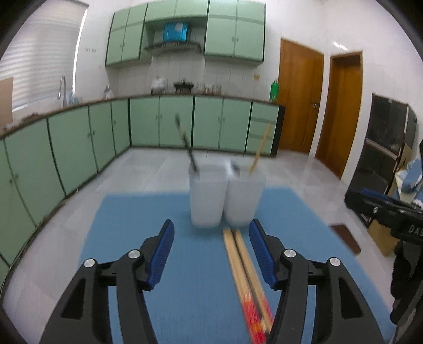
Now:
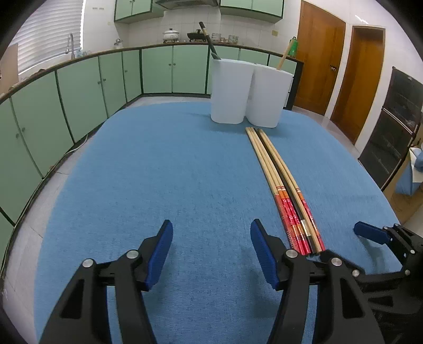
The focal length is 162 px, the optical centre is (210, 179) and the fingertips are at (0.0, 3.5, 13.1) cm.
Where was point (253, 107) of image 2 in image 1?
[229, 210]
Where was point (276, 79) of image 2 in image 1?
[248, 188]
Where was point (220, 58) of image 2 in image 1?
[197, 171]
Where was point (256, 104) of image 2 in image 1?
[231, 207]
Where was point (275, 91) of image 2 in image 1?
[248, 196]
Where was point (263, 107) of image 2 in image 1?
[238, 209]
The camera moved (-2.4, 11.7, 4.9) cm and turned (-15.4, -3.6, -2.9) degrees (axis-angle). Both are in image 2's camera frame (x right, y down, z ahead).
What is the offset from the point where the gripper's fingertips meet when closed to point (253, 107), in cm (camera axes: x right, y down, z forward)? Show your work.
In image 1: (229, 210)
Lens distortion: too large to triangulate
Estimated depth ≈ 28.0 cm
Right of the camera ≈ 8.1 cm
Down from the camera ≈ -13.7 cm
Offset = (right, down, depth) − fingertips = (8.1, -13.7, 28.0) − (0.0, 3.5, 13.1) = (8.1, -17.2, 14.9) cm
Between the fingers? no
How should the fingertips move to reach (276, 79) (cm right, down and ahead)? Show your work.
In image 1: (248, 188)
Lens distortion: too large to triangulate
Estimated depth ≈ 22.5 cm
Right of the camera ≈ 11.3 cm
Down from the camera ≈ -17.3 cm
Offset = (right, down, depth) − fingertips = (11.3, -17.3, 22.5) − (0.0, 3.5, 13.1) = (11.3, -20.8, 9.4) cm
Between the fingers? no
